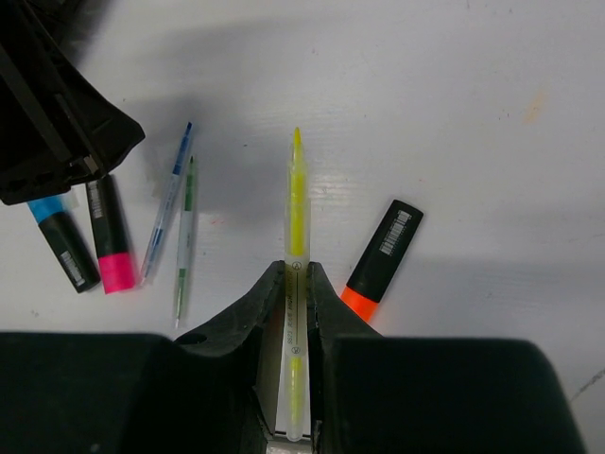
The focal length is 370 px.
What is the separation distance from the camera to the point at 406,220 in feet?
0.861

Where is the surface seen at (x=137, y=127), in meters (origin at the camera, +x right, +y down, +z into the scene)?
(-0.130, -0.073, 0.277)

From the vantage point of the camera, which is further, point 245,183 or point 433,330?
point 245,183

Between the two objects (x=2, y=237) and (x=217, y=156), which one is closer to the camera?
(x=217, y=156)

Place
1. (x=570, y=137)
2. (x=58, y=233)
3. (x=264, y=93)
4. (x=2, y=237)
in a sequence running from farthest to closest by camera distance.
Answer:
(x=2, y=237) > (x=58, y=233) > (x=264, y=93) > (x=570, y=137)

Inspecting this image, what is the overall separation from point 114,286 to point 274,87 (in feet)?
0.704

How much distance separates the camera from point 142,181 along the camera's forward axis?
0.323 m

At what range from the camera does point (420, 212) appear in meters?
0.263

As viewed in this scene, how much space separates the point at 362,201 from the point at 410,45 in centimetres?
11.9

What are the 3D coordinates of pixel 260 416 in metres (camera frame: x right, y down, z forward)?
(-0.009, 0.033, 0.063)

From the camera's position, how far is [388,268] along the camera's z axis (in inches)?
10.43

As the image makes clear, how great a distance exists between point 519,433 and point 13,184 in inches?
10.35

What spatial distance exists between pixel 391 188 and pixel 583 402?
196 millimetres

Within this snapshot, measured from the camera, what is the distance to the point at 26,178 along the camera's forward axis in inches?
8.05

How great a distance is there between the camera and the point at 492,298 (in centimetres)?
26.1

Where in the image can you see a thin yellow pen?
(296, 212)

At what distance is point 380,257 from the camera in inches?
10.45

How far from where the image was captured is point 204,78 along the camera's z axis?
0.307m

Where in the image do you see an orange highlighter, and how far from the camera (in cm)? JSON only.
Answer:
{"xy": [382, 255], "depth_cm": 26.5}
